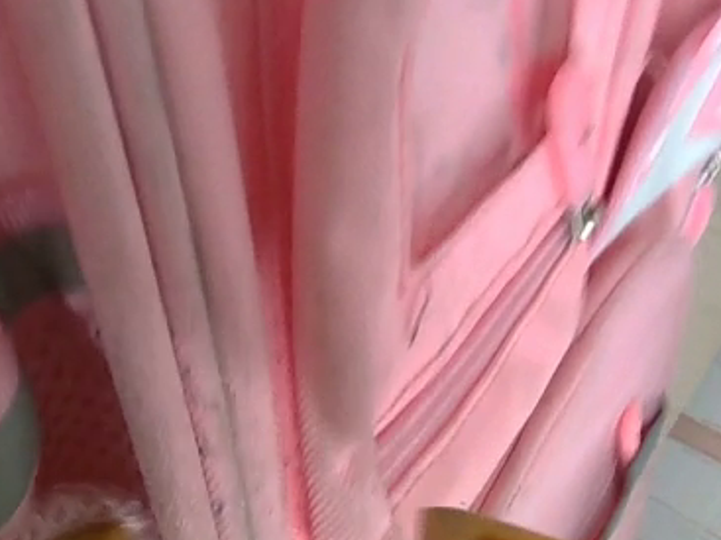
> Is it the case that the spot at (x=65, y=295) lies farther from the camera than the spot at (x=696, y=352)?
No
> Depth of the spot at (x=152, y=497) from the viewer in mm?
About 86 millimetres
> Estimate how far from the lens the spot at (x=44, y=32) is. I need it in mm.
About 64 millimetres
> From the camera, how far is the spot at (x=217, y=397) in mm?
About 90 millimetres
